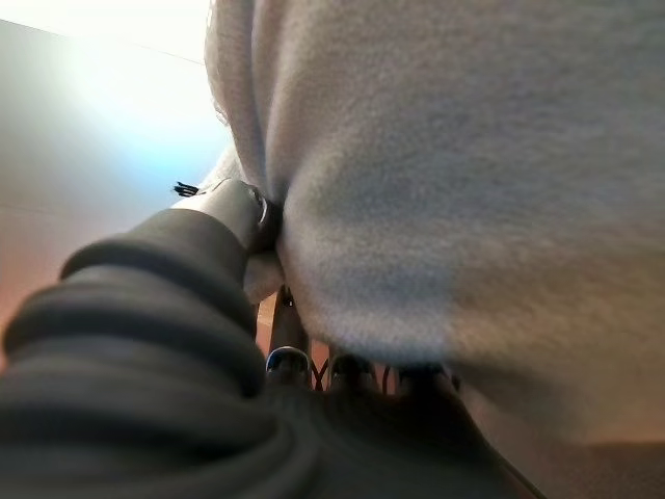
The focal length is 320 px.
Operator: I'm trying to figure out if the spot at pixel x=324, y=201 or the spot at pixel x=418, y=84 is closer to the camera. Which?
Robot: The spot at pixel x=418, y=84
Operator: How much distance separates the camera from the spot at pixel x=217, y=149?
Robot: Approximately 705mm
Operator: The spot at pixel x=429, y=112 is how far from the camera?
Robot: Approximately 62mm
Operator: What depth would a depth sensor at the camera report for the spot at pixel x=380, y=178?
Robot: Approximately 71mm
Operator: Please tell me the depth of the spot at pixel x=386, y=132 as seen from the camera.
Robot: Approximately 68mm
